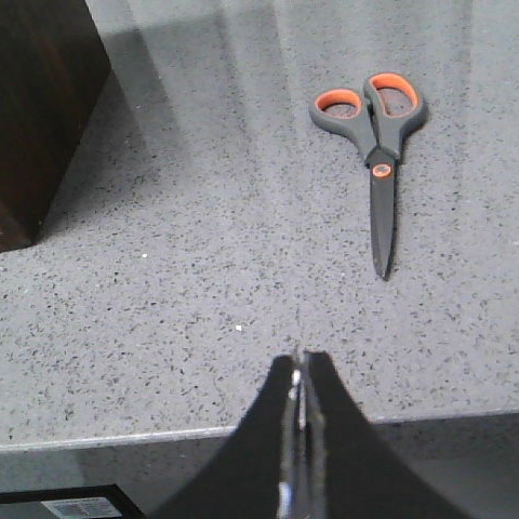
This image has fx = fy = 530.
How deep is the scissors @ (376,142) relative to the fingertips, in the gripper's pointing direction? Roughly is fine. Approximately 25 centimetres
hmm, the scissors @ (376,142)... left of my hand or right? Right
